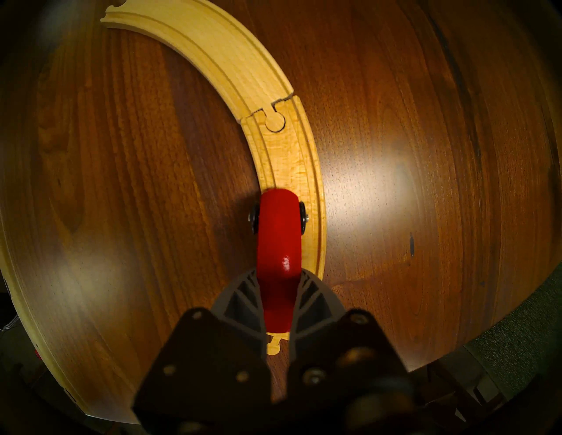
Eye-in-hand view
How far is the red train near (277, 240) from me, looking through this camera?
10.8 centimeters.
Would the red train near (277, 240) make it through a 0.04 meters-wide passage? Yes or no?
Yes.
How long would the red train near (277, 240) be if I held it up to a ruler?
7.9 centimeters.
